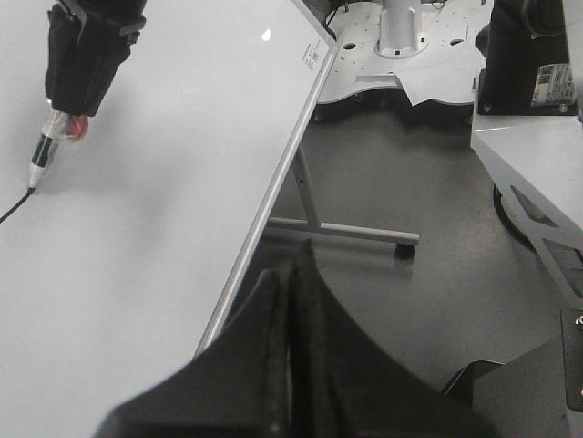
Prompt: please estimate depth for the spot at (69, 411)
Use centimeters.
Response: That's 35.3 cm.

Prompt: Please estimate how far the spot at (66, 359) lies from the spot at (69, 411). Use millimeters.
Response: It comes to 39 mm.

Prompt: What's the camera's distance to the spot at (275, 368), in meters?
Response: I'd say 0.074 m.

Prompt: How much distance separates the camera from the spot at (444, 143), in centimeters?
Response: 162.1 cm from the camera.

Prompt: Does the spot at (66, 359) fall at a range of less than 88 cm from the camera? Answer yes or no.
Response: Yes

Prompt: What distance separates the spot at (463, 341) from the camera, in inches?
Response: Roughly 45.0 in from the viewpoint.

